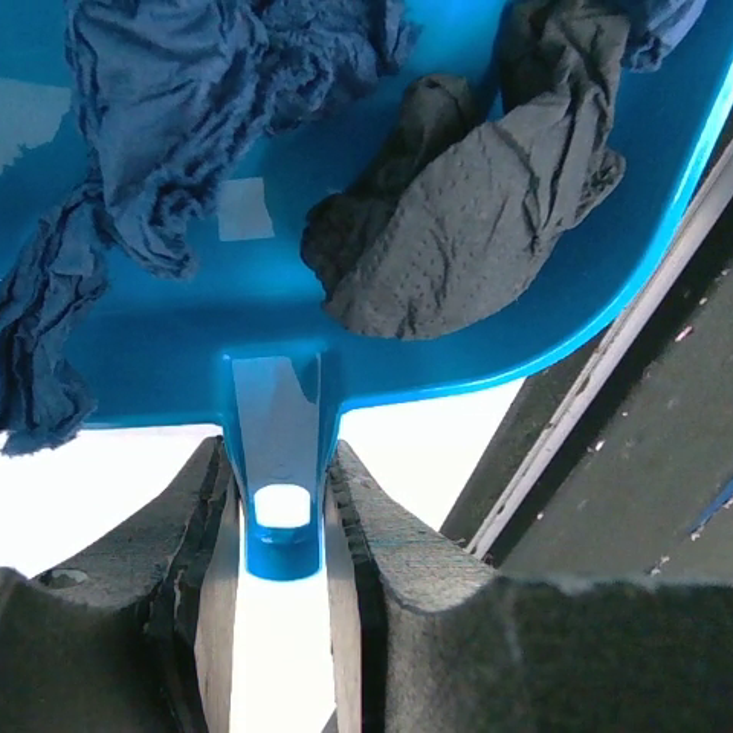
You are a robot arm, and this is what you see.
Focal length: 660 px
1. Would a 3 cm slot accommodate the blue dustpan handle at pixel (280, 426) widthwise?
yes
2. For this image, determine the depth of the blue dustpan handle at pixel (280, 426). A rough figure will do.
12 cm
